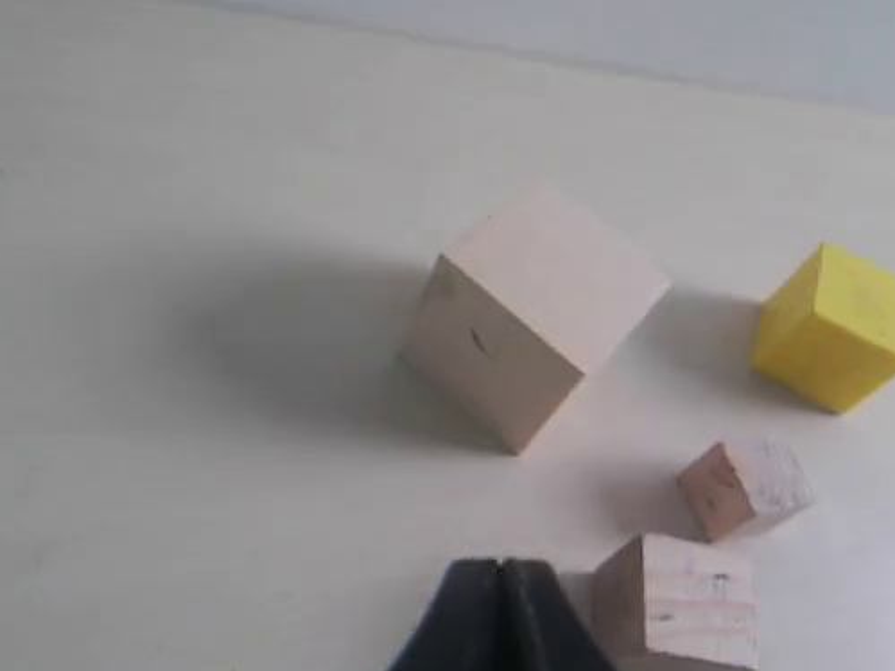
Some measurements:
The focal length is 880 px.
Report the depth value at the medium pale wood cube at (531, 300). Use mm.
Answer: approximately 371 mm
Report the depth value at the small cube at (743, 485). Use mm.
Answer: approximately 397 mm
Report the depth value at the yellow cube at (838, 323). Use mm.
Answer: approximately 454 mm
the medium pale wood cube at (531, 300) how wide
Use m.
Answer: approximately 0.105 m
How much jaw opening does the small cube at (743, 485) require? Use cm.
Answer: approximately 5.4 cm
